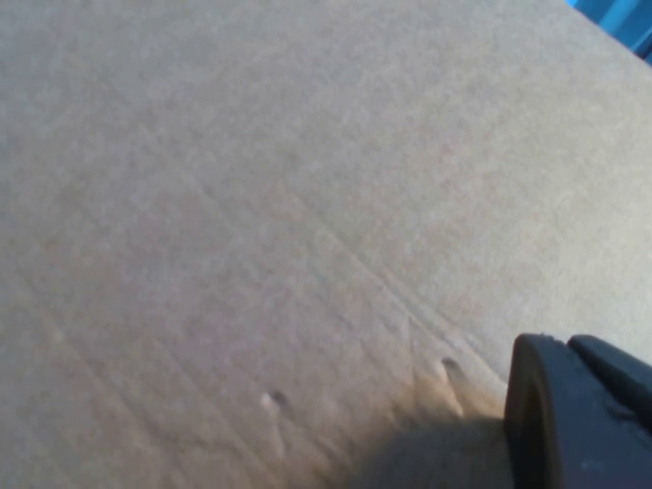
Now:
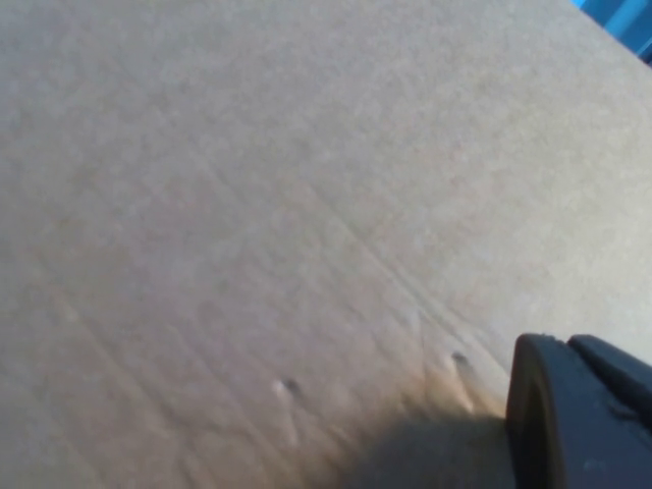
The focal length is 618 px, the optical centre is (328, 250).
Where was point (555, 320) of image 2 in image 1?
[549, 321]
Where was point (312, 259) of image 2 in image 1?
[299, 269]
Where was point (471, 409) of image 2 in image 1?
[462, 413]
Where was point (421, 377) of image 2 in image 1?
[410, 384]
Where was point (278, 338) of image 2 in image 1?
[266, 350]
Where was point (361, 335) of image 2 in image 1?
[349, 344]
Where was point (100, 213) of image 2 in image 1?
[87, 232]
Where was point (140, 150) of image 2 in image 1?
[126, 167]
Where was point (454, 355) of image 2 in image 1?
[445, 360]
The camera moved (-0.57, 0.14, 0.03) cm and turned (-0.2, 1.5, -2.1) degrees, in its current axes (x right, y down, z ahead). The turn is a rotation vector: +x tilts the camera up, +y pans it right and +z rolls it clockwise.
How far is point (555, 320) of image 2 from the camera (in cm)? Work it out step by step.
Same point in image 1: (549, 321)
Lens distortion: small
Corrected for the turn = (549, 321) rotated by (0.2, -1.5, 2.1) degrees = (528, 326)
Shift in x = 528 - 555 = -27 px
Pixels from centre = 528 - 328 = 200 px
Depth = (focal length * move right - pixels from centre * move ahead) / shift = (618 * (-0.57) - 200 * 0.03) / (-27) = (-352.26 - 6) / (-27) = -358.26 / (-27) = 13.3 cm
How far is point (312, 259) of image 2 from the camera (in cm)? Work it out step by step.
Same point in image 1: (299, 269)
Lens distortion: small
Corrected for the turn = (299, 269) rotated by (0.2, -1.5, 2.1) degrees = (282, 265)
Shift in x = 282 - 312 = -30 px
Pixels from centre = 282 - 328 = -46 px
Depth = (focal length * move right - pixels from centre * move ahead) / shift = (618 * (-0.57) - (-46) * 0.03) / (-30) = (-352.26 - (-1.38)) / (-30) = -350.88 / (-30) = 11.7 cm
